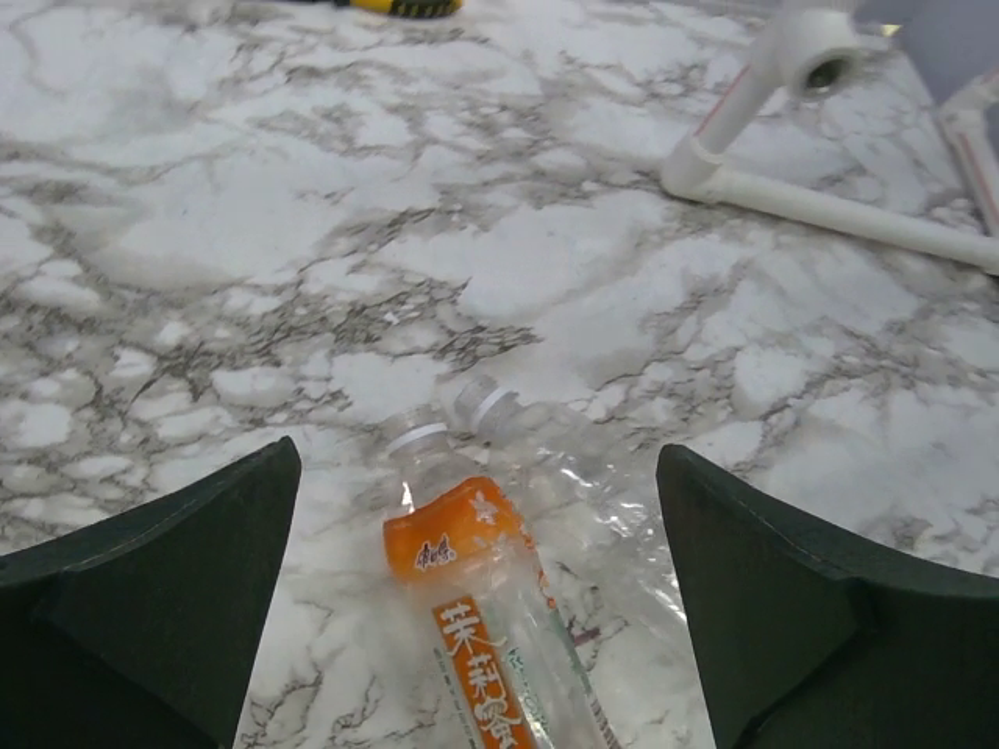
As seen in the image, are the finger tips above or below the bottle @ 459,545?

above

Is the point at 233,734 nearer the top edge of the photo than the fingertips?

no

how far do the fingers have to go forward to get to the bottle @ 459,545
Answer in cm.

2.9 centimeters

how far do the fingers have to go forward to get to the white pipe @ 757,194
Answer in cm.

33.2 centimeters

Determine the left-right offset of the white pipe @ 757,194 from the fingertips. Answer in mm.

right: 203 millimeters

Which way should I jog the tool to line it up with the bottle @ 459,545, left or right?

left

